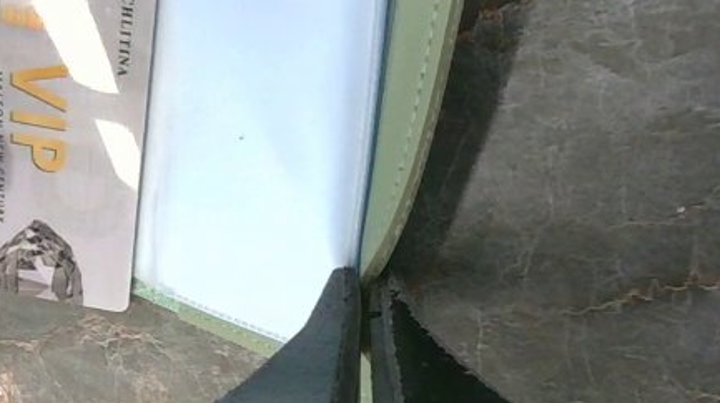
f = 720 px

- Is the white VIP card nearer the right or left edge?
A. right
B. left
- B.
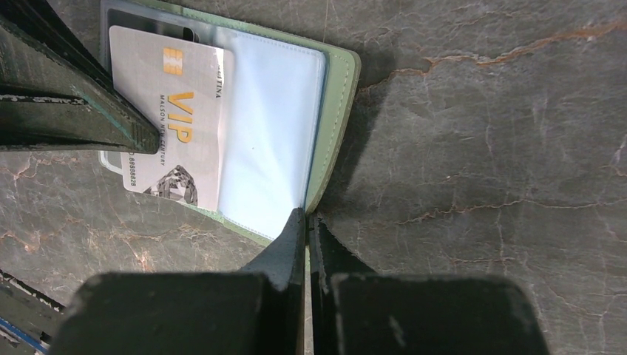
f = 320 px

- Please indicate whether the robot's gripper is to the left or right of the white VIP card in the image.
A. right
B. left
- A.
